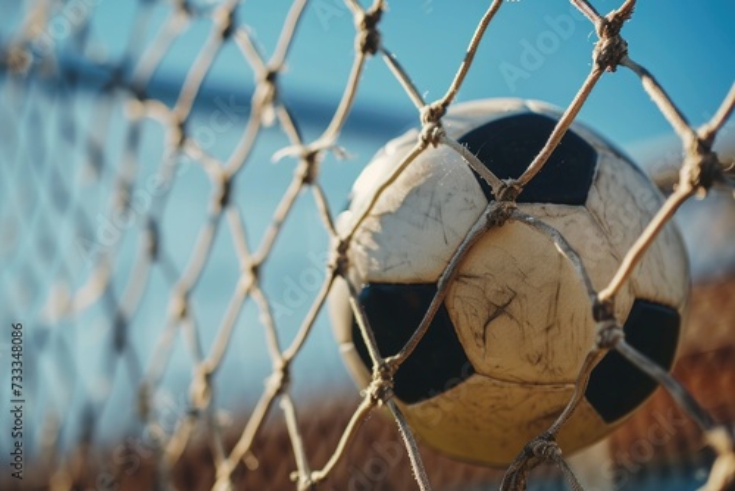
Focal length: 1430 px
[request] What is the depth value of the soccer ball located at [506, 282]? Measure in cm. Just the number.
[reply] 80.1
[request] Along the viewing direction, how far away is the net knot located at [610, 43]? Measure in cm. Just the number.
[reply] 74.5
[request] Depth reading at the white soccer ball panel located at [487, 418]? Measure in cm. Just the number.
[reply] 84.4
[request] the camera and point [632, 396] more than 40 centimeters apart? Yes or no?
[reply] Yes
